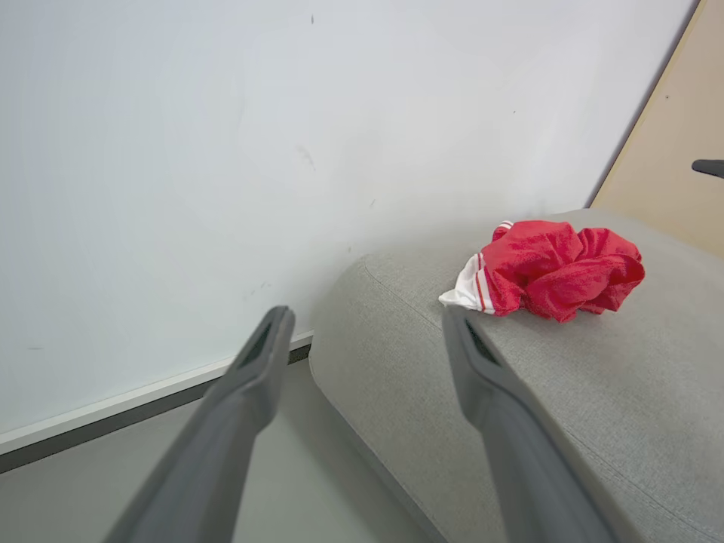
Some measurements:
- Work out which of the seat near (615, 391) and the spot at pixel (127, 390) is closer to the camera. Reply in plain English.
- Between the seat near (615, 391) and the spot at pixel (127, 390), the one more in the foreground is the seat near (615, 391).
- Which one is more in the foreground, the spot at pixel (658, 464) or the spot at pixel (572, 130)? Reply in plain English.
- Between the spot at pixel (658, 464) and the spot at pixel (572, 130), the lens is nearest to the spot at pixel (658, 464).
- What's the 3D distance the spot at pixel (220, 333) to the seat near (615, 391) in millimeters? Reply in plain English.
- The estimated distance from the seat near (615, 391) to the spot at pixel (220, 333) is 560 mm.
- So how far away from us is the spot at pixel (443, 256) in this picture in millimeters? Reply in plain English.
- The distance from the camera to the spot at pixel (443, 256) is 557 mm.
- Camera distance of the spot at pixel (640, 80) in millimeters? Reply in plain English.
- The camera is separated from the spot at pixel (640, 80) by 1249 mm.
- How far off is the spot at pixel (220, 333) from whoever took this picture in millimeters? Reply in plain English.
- Along the camera's viewing axis, the spot at pixel (220, 333) is 617 mm out.
